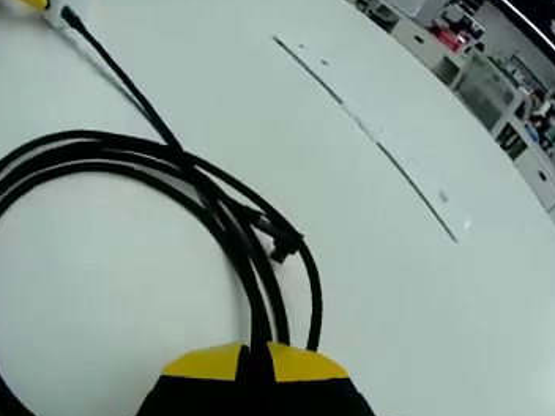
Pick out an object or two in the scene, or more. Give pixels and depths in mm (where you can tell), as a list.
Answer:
- black cable [249, 274]
- strip [361, 118]: 330 mm

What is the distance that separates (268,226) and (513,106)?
187.6cm

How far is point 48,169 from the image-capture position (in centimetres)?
13.1

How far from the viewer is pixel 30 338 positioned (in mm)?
91

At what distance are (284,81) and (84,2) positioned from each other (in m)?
0.194

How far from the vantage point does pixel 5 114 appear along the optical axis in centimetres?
13.4

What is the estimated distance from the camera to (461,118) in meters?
0.634

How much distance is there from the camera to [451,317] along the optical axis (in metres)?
0.216

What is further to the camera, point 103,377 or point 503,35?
point 503,35

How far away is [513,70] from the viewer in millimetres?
5129

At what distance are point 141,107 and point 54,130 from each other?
0.191 feet

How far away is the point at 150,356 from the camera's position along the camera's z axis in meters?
0.112

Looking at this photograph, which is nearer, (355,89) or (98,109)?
(98,109)

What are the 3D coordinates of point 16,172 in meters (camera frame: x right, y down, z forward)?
(-0.119, -0.016, 0.118)

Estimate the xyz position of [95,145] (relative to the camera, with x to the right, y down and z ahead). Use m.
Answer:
(-0.091, -0.031, 0.148)

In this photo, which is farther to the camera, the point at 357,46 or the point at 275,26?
the point at 357,46

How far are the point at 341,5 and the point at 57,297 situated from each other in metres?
0.950

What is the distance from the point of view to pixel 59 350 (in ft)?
0.310
